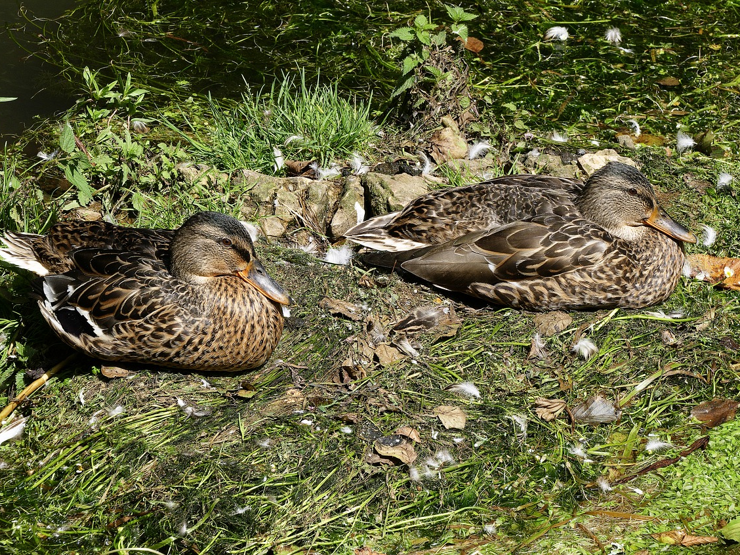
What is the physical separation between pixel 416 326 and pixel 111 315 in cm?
174

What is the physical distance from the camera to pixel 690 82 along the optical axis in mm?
6440

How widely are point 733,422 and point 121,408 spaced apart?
10.9 feet

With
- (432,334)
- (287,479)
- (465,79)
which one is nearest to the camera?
(287,479)

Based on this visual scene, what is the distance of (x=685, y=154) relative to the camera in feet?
19.0

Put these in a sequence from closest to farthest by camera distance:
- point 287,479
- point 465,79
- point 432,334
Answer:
point 287,479 < point 432,334 < point 465,79

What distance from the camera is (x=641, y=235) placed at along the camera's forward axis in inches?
180

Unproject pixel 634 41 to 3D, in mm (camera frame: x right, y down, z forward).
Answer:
(2443, -2183, 6806)

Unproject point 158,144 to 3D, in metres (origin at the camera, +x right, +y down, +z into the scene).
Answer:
(-1.54, -0.97, 5.31)

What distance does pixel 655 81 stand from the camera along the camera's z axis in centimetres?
645

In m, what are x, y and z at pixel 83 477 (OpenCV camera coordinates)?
(-1.45, 1.01, 3.69)

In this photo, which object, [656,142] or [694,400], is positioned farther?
[656,142]

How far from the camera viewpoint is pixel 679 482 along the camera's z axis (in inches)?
147

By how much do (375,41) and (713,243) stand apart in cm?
336

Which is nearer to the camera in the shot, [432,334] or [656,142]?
[432,334]

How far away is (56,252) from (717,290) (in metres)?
4.07

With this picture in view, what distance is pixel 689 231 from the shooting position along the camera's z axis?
4.69 metres

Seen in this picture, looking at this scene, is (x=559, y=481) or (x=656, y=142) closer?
(x=559, y=481)

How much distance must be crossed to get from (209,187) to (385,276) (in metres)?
1.43

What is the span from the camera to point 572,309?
453 centimetres

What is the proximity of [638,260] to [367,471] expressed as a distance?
6.87ft

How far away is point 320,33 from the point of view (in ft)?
21.9

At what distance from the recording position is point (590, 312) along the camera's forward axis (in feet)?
14.9
